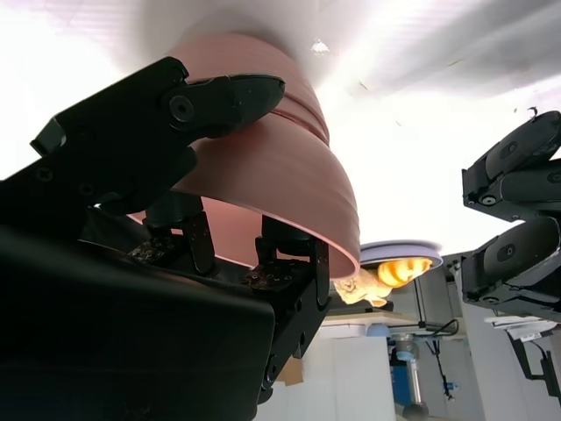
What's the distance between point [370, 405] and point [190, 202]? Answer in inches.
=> 79
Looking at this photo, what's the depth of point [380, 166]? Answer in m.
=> 0.38
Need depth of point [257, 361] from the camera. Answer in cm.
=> 8
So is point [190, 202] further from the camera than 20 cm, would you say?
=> no
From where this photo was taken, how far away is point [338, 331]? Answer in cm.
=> 193
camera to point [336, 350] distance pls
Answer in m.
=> 1.98
